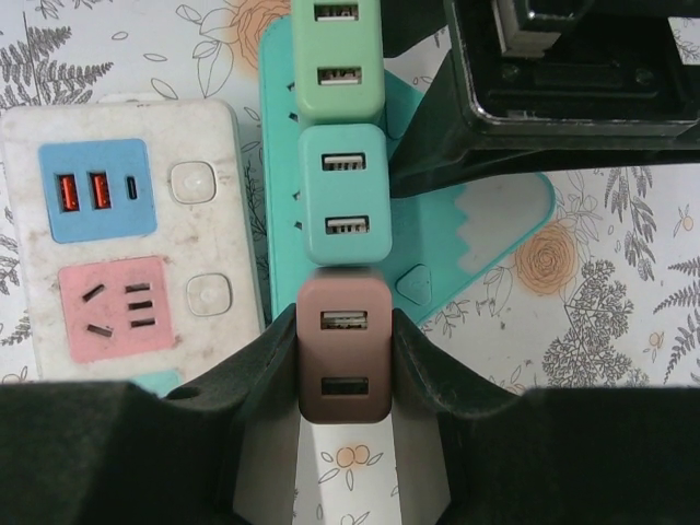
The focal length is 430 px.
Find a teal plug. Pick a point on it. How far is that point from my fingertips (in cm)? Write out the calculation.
Where the fingertips would meet: at (347, 316), depth: about 14.9 cm
Teal plug: at (345, 191), depth: about 11.7 cm
Ahead = object depth - fingertip depth = 11.7 - 14.9 = -3.2 cm
Right of the fingertips: about 0.0 cm
Down from the fingertips: about -3.8 cm
Distance = sqrt(ahead^2 + right^2 + down^2) = sqrt((-3.2)^2 + 0.0^2 + (-3.8)^2) = 5.0 cm
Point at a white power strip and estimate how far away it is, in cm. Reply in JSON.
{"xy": [131, 241], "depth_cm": 15.2}
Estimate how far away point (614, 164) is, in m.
0.123
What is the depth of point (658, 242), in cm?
25.3
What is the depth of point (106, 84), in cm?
17.6
